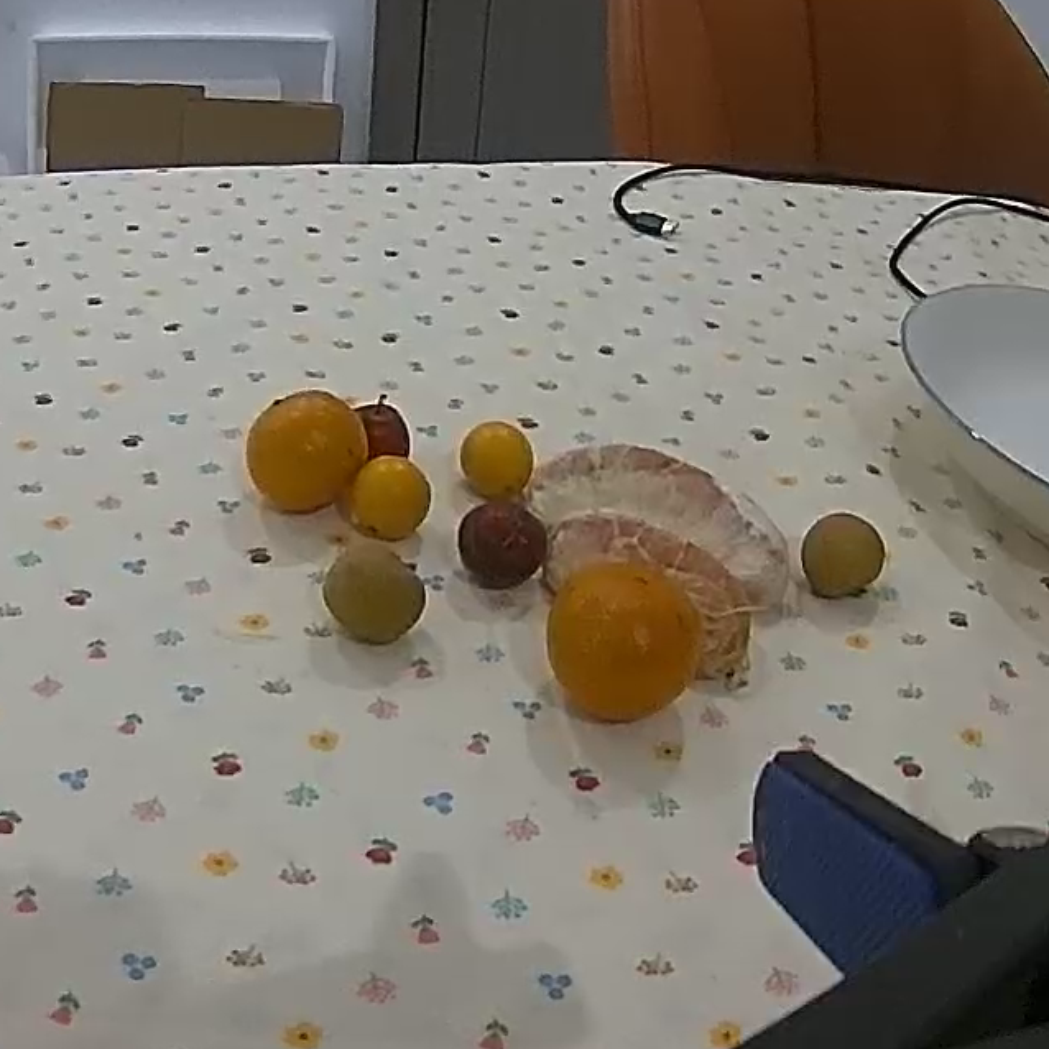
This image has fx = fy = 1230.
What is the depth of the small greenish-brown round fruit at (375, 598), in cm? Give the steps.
Real span ≈ 2.9 cm
Opposite edges: (332, 561), (411, 628)
Span in the image = √((411 − 332)² + (628 − 561)²) = 104 px
Depth = focal length × real span ÷ span in the image = 1230 × 2.9 ÷ 104 = 34.3 cm
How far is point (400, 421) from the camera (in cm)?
41.3
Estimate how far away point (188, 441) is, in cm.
42.7
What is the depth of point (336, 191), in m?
0.644
